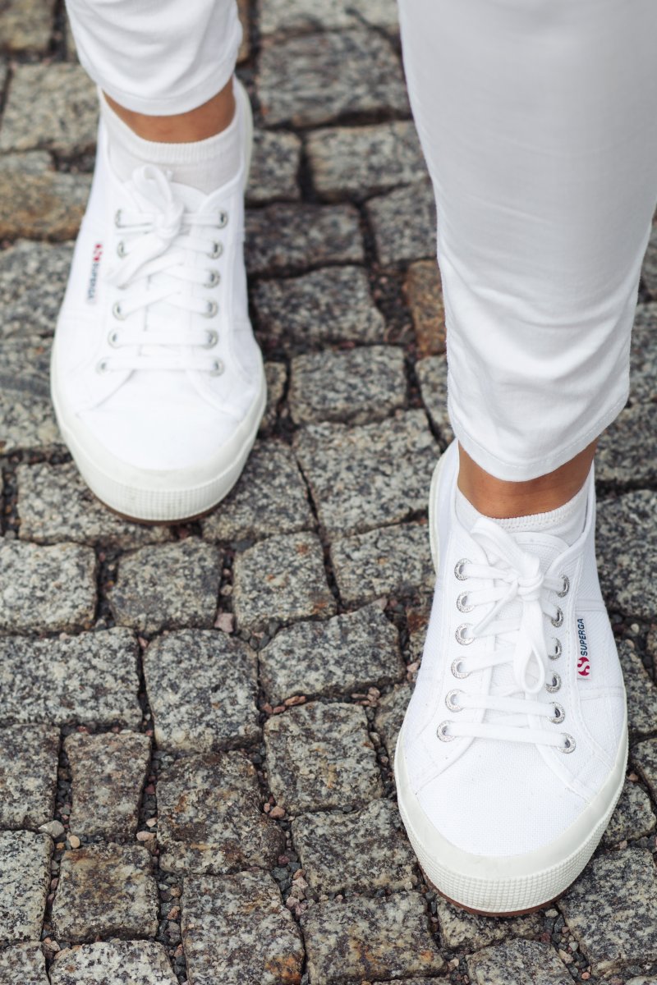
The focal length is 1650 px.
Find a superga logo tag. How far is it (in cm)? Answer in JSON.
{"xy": [582, 651], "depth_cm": 75.6}
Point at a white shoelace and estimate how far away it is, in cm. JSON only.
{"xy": [512, 644], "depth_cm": 73.4}
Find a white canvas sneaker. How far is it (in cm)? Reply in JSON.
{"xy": [509, 714], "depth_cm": 72.9}
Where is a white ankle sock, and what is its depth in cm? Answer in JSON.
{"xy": [177, 157], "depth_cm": 85.5}
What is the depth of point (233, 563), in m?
0.860
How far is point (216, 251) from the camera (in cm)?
88.3
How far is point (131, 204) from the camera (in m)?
0.884
